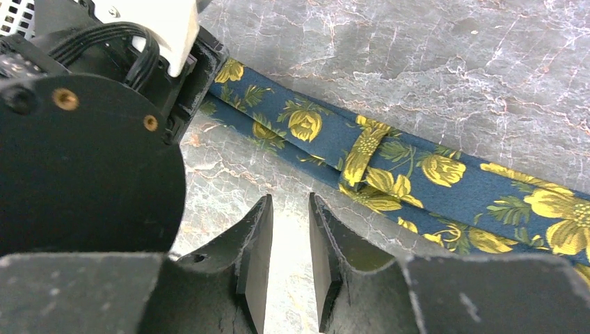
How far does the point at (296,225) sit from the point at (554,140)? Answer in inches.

6.5 in

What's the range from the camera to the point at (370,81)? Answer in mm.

210 mm

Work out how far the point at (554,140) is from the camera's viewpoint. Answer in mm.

165 mm

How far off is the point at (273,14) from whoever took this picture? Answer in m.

0.248 m

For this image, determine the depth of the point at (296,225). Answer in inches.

8.9 in

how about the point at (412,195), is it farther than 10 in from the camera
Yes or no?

no

